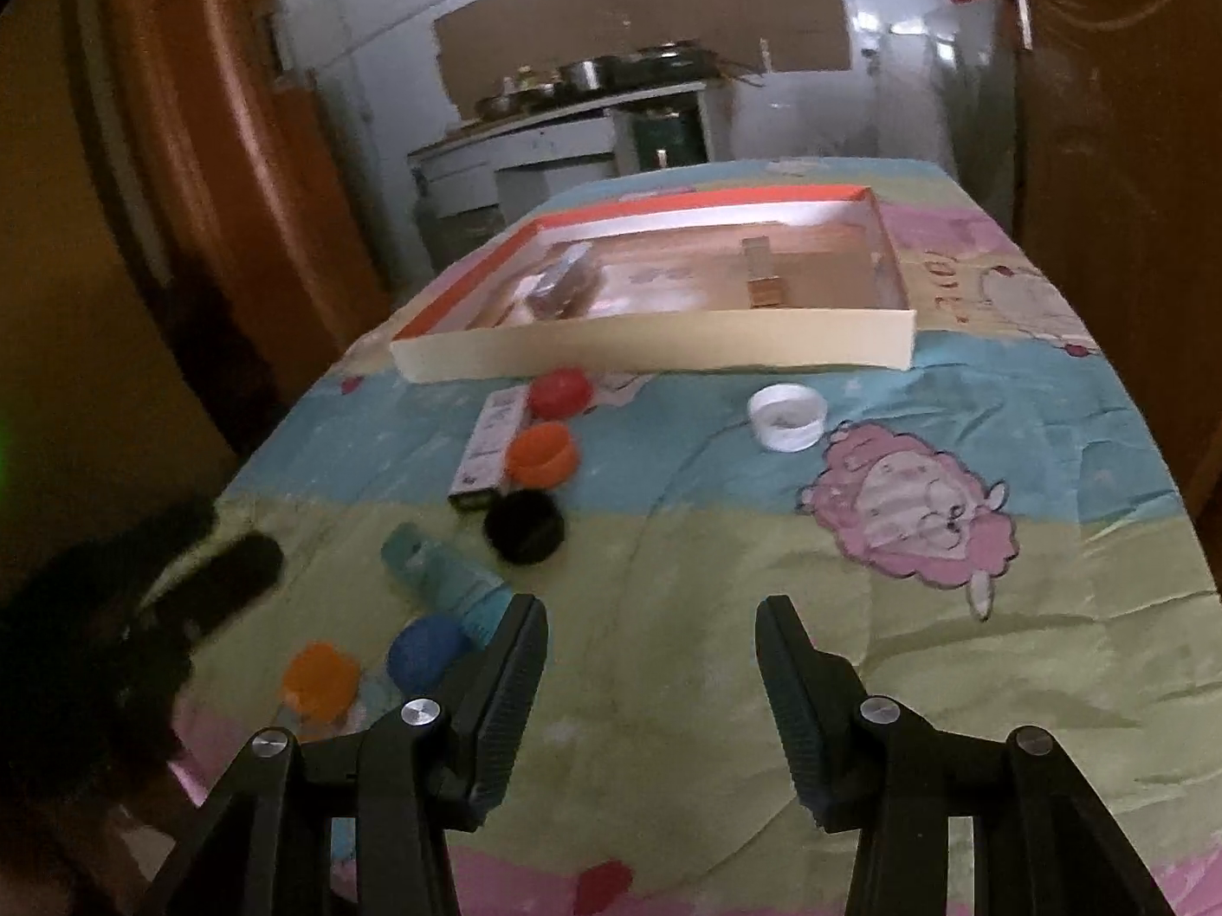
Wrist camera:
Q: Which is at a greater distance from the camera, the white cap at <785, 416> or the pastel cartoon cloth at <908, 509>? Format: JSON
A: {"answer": "white cap"}
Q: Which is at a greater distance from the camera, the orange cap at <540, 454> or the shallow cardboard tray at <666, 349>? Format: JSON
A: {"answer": "shallow cardboard tray"}
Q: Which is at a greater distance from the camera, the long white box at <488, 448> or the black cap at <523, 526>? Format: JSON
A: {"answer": "long white box"}
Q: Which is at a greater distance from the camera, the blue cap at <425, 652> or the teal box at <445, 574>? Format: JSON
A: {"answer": "teal box"}
